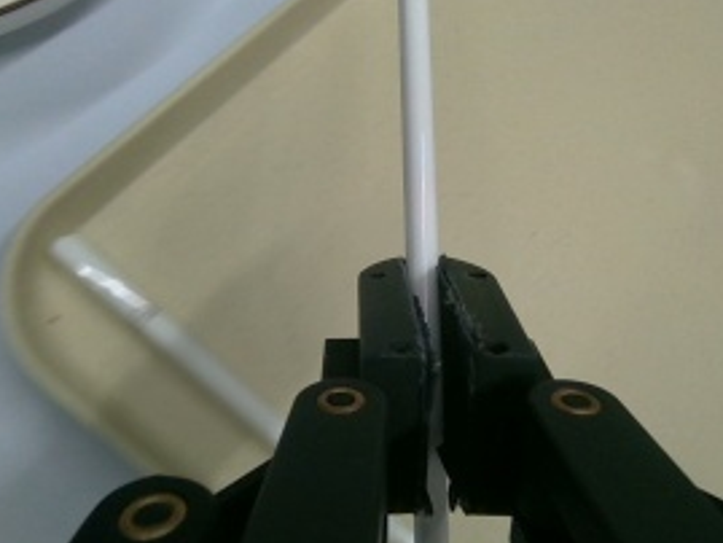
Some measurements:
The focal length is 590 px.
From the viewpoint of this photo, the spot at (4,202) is 164 millimetres away.
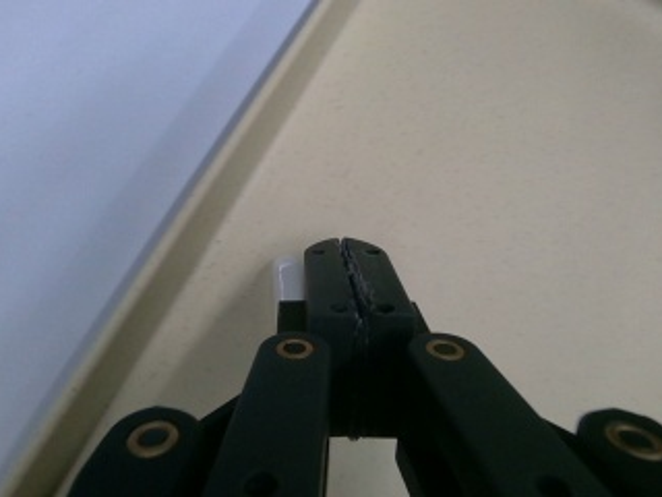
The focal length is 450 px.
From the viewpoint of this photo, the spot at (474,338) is 123 millimetres away.
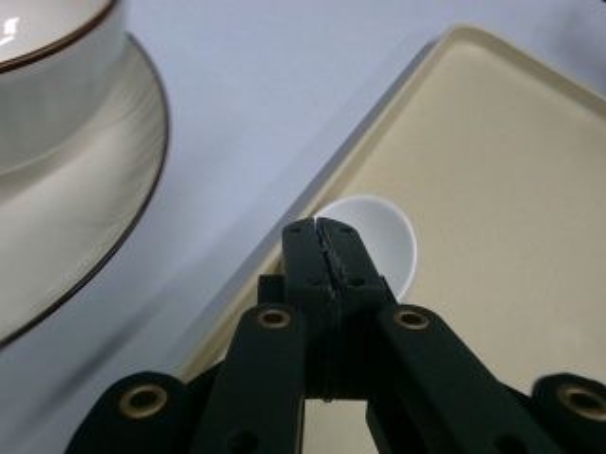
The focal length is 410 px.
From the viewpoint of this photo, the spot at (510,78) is 291 millimetres away.
